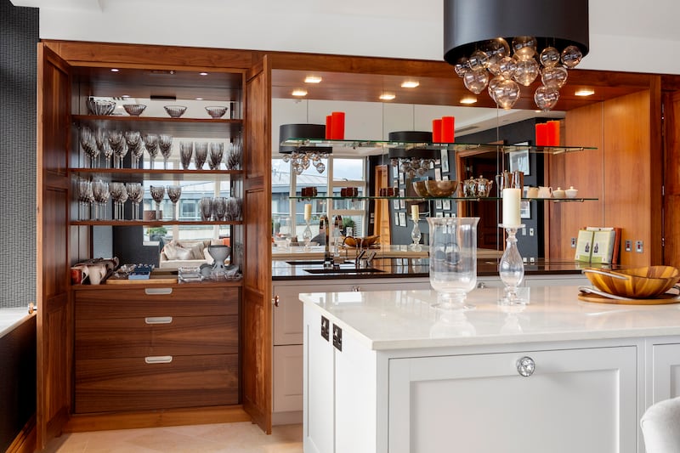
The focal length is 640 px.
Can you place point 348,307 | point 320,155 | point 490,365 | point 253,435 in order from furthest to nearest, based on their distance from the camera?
point 320,155 → point 253,435 → point 348,307 → point 490,365

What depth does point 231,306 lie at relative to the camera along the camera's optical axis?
154 inches

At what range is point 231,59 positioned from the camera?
3.89m

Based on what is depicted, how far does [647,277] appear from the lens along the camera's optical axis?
2.62 metres

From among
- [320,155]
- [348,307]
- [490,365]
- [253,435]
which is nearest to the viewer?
[490,365]

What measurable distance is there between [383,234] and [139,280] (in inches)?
67.9

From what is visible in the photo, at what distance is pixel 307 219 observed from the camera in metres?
4.45

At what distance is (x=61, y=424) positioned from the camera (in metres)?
3.60

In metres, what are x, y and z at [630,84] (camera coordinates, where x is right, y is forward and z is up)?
(2.05, 4.55, 1.00)

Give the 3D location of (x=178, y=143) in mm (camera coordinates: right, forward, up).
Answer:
(-1030, 4109, 533)

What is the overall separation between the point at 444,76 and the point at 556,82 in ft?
4.87

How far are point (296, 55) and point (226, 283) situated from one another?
4.82 feet

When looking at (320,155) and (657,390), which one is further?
(320,155)

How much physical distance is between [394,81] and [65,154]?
6.90 ft

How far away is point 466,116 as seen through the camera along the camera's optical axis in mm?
4832

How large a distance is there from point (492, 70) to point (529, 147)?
223 cm

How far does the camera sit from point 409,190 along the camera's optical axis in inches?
181

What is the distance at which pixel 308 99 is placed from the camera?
448 cm

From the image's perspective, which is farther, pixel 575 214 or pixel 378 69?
pixel 575 214

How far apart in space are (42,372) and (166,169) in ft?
4.49

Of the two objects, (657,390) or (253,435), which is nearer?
(657,390)

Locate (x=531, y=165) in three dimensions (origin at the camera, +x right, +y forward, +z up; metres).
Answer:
(1.47, 4.93, 0.47)

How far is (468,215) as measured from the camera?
490cm
